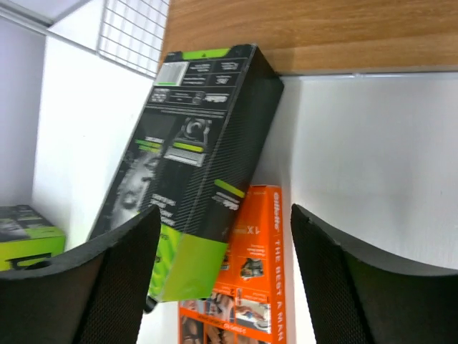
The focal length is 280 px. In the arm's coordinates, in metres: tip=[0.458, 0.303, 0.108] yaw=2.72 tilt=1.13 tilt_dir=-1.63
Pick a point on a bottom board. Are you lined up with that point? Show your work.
Bottom board: pixel (322, 29)
Going straight down, the gripper lands at: (295, 211)
Offset right in the image: about 0.036 m
Offset up in the image: about 0.132 m
Image right, in the arm's axes = (cos(yaw), sin(yaw)) = (cos(2.72), sin(2.72)) = (-0.912, 0.409)
Image up, in the arm's axes = (-sin(yaw), cos(yaw)) = (-0.409, -0.912)
Move = offset right * image right + offset up * image up = 0.036 * (-0.912, 0.409) + 0.132 * (-0.409, -0.912) = (-0.087, -0.106) m
New position = tip + move = (0.458, 0.303) + (-0.087, -0.106) = (0.371, 0.197) m
Length of the move = sqrt((-0.087)^2 + (-0.106)^2) = 0.137 m
Lined up (within 0.02 m)? 0.137 >= 0.02, so no
